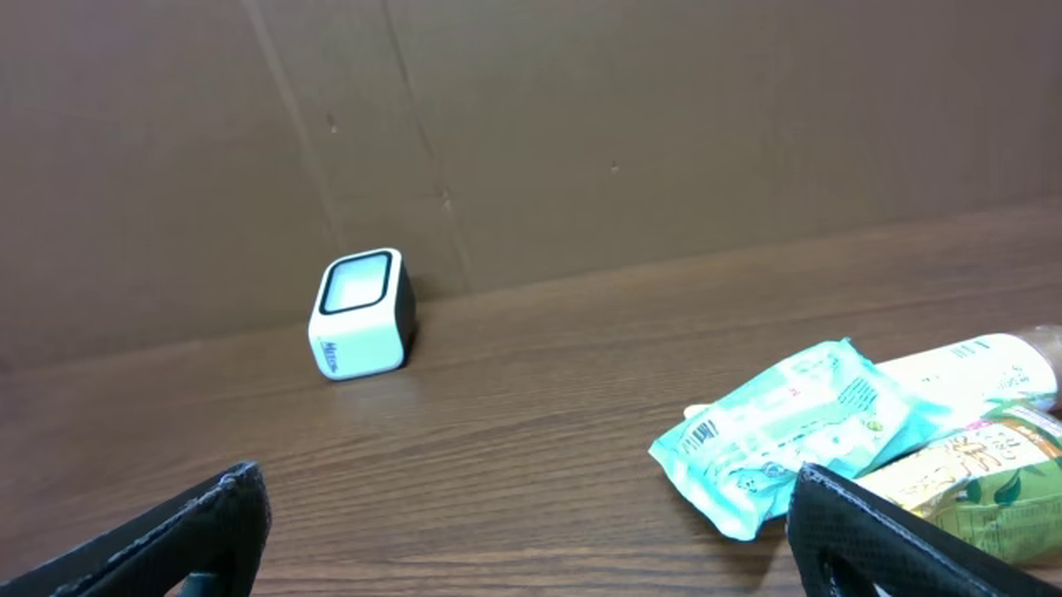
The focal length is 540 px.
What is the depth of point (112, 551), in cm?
6.3
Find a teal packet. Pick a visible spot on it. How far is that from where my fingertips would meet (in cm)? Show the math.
Where the fingertips would meet: pixel (525, 493), depth ≈ 9.5 cm
Teal packet: pixel (820, 412), depth ≈ 27.9 cm
Forward = object depth − fingertip depth = 27.9 − 9.5 = 18.4 cm
Right of the fingertips ≈ 15.4 cm
Down from the fingertips ≈ 2.6 cm
Straight-line distance = √(forward² + right² + down²) = √(18.4² + 15.4² + 2.6²) = 24.1 cm
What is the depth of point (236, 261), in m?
0.69
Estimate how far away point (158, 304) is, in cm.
73.2
